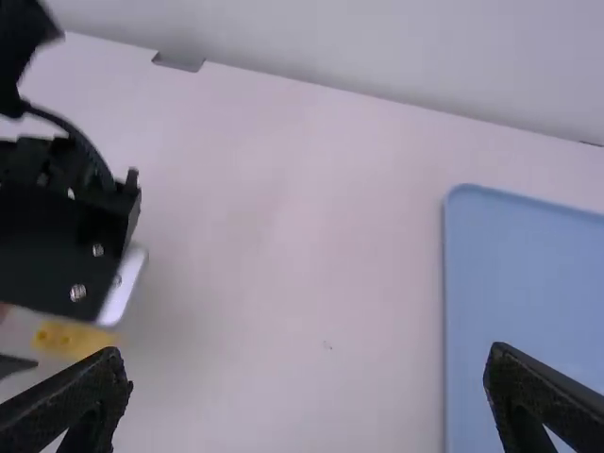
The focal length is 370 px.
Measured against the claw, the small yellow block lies left.
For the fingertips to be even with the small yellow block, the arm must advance 0.128 m.
